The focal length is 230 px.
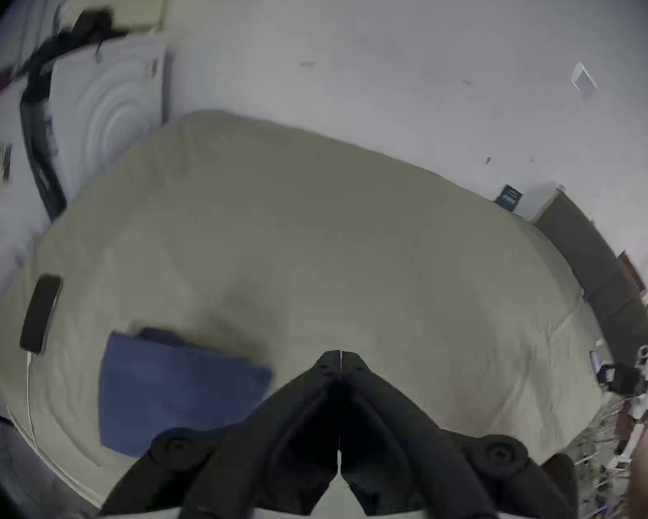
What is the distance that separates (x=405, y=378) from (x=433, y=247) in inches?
14.07

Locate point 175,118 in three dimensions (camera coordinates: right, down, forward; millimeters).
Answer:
(-589, -537, 686)

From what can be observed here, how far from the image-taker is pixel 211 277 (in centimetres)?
33.5

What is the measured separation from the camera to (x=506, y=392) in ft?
1.032

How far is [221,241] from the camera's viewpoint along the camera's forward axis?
38.3cm

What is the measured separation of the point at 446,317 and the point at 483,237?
0.484 m

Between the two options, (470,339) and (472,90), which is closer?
(470,339)

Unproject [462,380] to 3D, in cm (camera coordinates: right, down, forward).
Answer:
(23.4, 21.2, 32.0)

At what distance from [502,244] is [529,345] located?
1.464 ft

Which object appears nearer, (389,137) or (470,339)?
(470,339)

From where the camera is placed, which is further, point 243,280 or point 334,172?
point 334,172

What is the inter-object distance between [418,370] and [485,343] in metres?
0.195

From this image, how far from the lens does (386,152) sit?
99.4 centimetres

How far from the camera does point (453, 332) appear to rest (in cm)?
38.4

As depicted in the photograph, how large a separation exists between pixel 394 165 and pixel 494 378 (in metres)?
0.844

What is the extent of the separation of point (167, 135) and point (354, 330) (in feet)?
2.627

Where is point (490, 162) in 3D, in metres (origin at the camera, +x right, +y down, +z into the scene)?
(0.869, -0.516, 0.949)

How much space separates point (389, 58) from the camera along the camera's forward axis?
67.6 cm

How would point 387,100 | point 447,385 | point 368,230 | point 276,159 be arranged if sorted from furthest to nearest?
point 387,100 > point 276,159 > point 368,230 > point 447,385

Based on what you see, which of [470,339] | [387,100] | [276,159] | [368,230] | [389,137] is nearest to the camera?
[470,339]

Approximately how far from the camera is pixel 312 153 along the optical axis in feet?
2.400

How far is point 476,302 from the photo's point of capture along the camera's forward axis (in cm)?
45.6

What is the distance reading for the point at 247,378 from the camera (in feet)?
0.845
